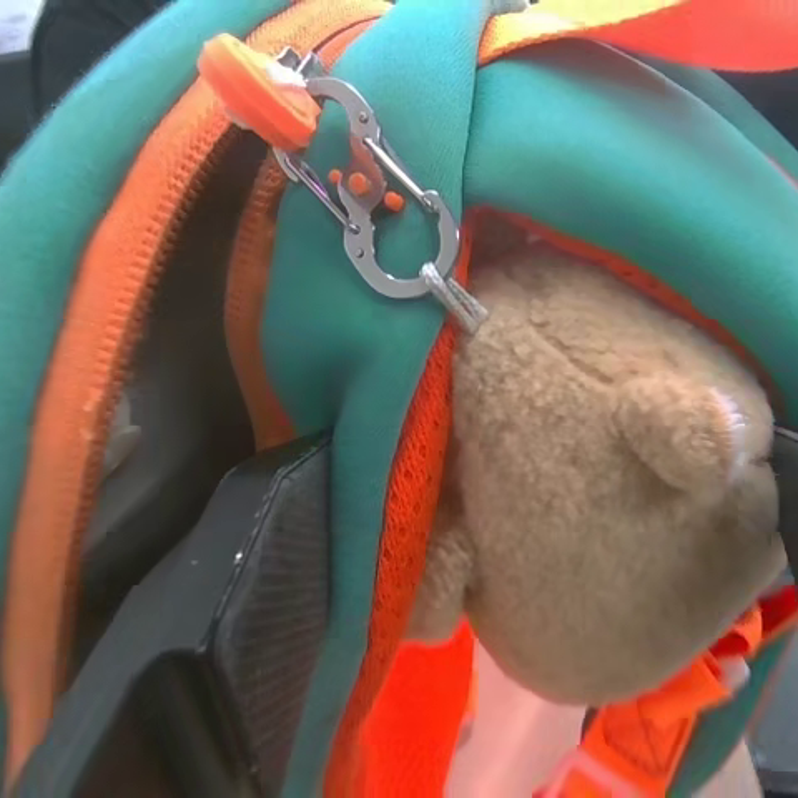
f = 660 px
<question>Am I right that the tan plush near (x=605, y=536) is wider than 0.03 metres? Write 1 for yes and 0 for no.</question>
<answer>1</answer>
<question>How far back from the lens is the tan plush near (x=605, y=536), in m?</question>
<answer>about 0.087 metres</answer>
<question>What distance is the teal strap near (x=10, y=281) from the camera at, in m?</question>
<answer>about 0.071 metres</answer>
